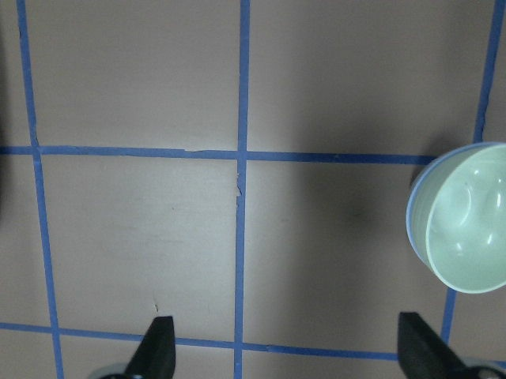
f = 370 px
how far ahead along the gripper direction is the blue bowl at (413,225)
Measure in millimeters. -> About 173 millimeters.
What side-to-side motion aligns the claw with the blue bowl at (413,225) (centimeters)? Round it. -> Right: 13 centimeters.
